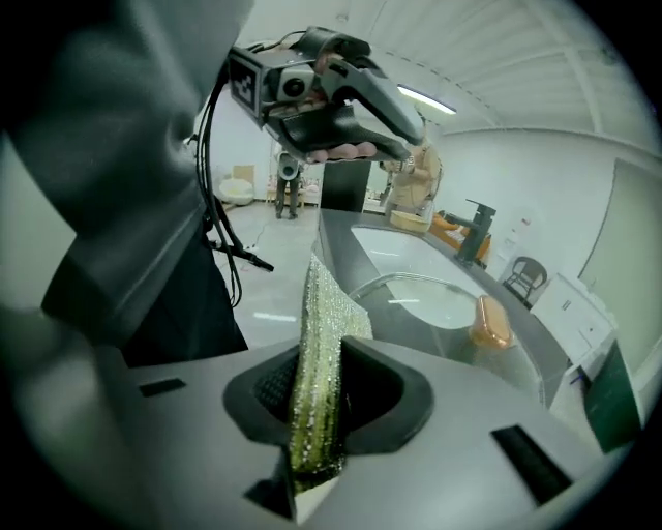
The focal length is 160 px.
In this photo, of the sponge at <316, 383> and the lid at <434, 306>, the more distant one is the lid.
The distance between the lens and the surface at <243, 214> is 2.81 meters.
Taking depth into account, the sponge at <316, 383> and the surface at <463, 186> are 4.32 meters apart.
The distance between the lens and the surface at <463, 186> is 2.67 meters.
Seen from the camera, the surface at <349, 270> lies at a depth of 0.28 meters.
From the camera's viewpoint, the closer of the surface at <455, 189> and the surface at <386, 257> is the surface at <386, 257>.
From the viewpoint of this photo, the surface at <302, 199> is 3.54 meters away.
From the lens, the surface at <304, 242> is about 2.07 meters away.
